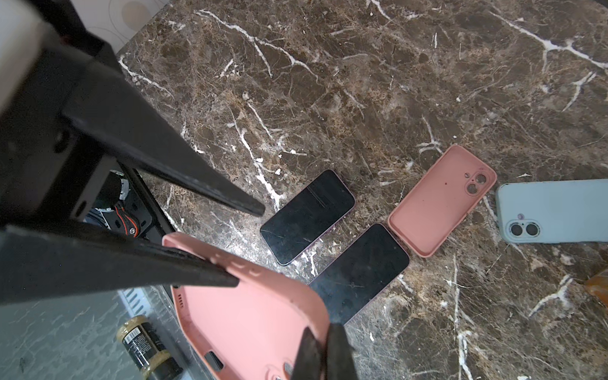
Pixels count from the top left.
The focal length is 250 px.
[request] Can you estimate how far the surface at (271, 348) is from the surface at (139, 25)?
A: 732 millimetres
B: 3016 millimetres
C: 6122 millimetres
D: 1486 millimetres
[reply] A
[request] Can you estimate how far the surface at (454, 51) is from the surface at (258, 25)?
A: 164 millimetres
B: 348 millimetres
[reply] B
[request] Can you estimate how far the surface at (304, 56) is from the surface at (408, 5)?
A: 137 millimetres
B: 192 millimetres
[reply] B
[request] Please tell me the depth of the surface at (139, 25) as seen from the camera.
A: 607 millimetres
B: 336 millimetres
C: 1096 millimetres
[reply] A
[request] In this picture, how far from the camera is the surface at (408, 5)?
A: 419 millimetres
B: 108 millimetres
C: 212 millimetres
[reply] A
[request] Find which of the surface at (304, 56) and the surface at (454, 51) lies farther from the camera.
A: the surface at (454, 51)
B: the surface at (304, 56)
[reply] B
